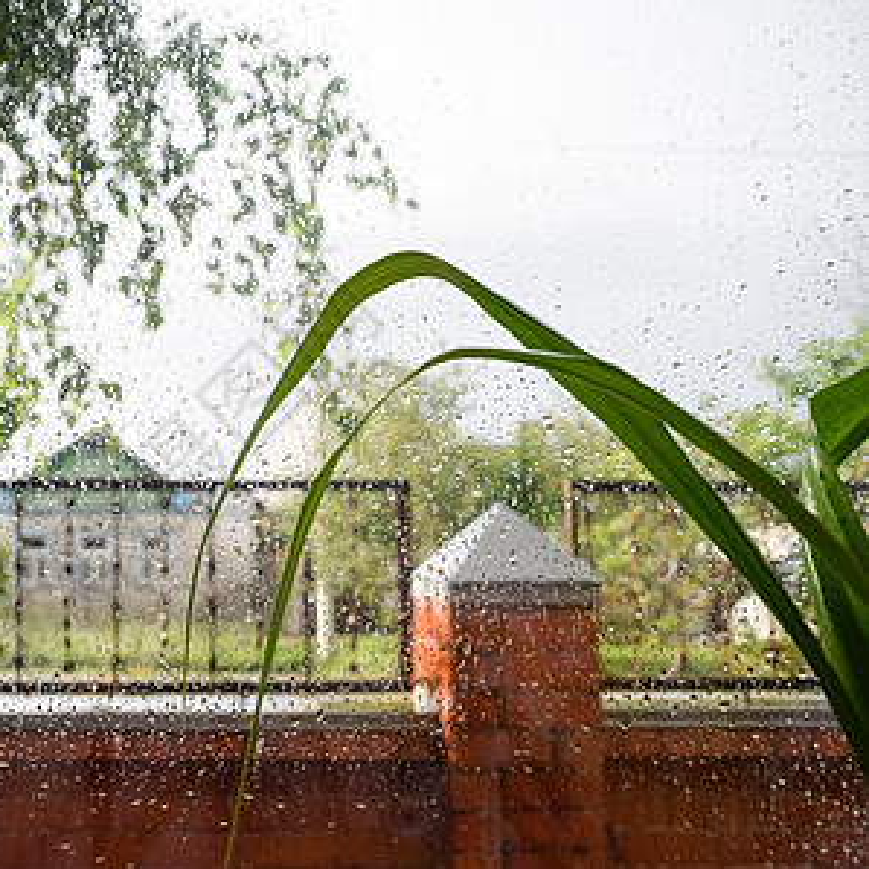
What distance separates the pillar cap @ column 504, row 565 from the camera? Answer: 4.78 meters
